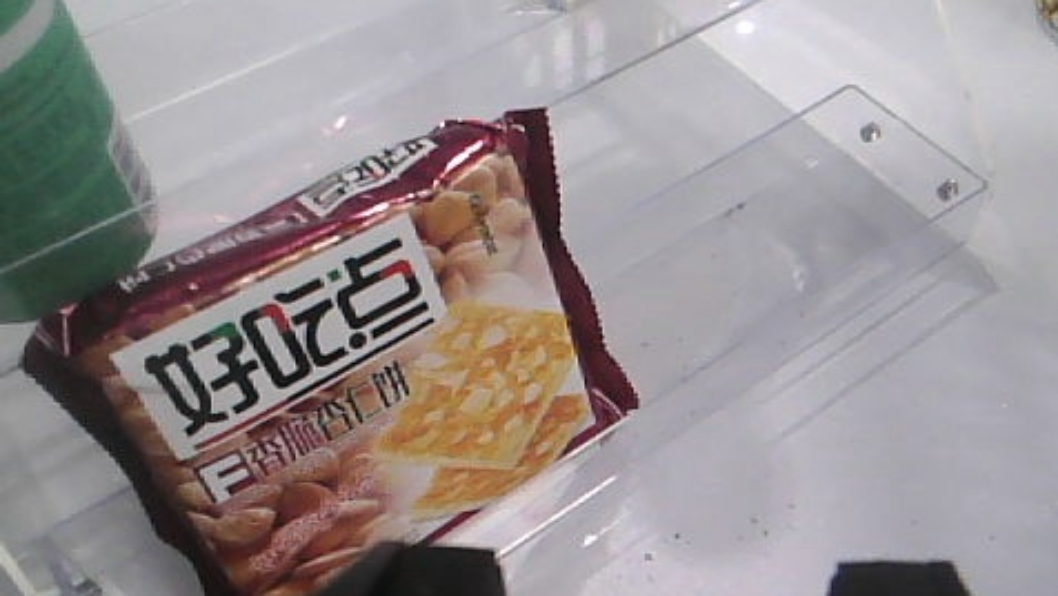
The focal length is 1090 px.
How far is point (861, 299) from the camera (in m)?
0.43
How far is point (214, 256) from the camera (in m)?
0.27
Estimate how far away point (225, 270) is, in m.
0.27
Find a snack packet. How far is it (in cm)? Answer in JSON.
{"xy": [323, 381], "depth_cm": 29.1}
